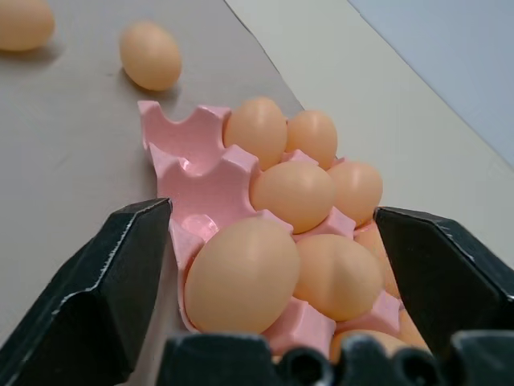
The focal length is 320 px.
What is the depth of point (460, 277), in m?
0.064
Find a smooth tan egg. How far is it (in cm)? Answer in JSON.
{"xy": [242, 279], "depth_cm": 11.1}
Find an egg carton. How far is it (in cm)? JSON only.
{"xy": [206, 177], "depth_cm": 16.7}
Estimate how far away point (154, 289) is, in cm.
8.2
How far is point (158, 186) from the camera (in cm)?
14.5
